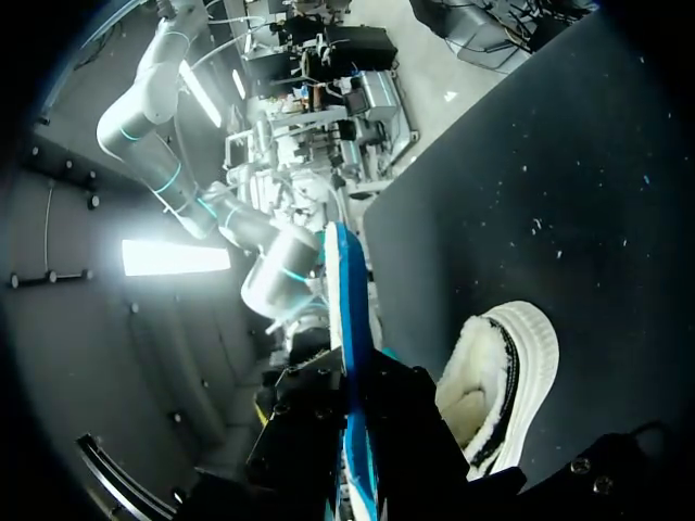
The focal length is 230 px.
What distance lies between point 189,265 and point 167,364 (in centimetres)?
146.3

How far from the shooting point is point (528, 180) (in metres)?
0.111

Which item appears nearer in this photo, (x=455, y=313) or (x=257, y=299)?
(x=455, y=313)

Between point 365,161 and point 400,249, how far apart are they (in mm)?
3011

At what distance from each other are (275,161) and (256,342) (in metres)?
4.778

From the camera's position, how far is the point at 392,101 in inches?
56.63

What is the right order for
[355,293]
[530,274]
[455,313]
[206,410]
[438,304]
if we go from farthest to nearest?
[206,410] > [438,304] > [455,313] > [530,274] > [355,293]

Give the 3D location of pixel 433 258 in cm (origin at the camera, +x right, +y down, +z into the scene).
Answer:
(10.2, -1.0, 28.1)

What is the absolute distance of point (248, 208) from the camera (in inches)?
18.03

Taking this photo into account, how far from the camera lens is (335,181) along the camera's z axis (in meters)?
1.237

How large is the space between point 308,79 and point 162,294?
312.5 cm

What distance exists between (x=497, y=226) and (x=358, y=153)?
319.3cm

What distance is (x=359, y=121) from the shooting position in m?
1.909

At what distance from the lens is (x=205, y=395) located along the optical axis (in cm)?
269.4

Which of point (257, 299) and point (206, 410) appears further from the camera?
point (206, 410)

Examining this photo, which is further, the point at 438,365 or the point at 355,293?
the point at 438,365

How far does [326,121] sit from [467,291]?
6.904 ft

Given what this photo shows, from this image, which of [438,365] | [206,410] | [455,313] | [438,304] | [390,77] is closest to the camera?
[455,313]

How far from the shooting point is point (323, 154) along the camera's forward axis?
3769 mm

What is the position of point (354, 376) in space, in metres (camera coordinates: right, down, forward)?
(0.000, 0.045, 0.087)

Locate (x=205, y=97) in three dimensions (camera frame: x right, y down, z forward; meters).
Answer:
(-2.517, -2.886, 2.458)

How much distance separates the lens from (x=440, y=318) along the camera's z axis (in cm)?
29.2

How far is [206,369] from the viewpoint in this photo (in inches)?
116.64
